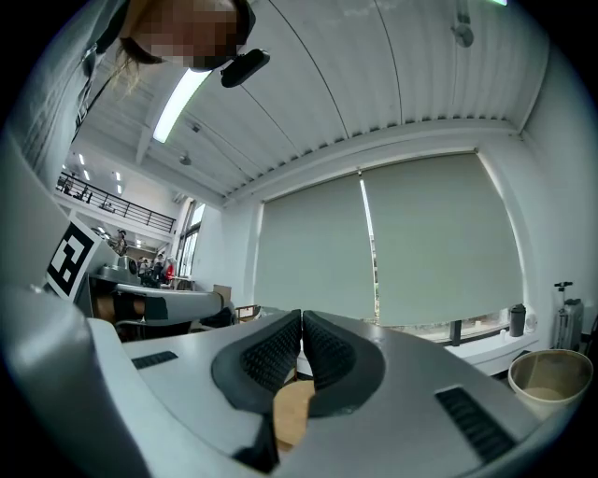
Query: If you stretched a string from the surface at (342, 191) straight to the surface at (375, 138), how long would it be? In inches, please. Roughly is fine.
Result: 33
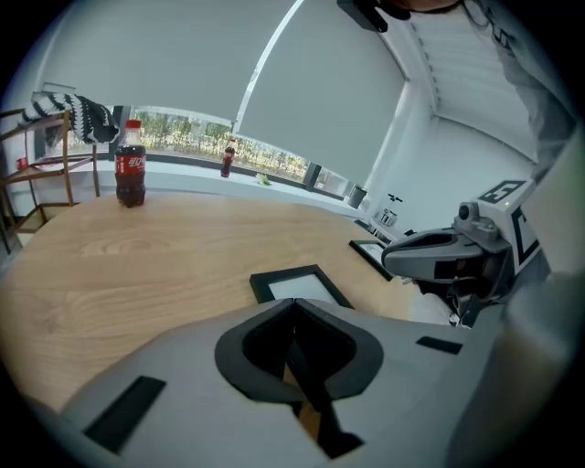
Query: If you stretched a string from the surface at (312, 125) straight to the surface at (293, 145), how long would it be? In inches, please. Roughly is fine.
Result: 10
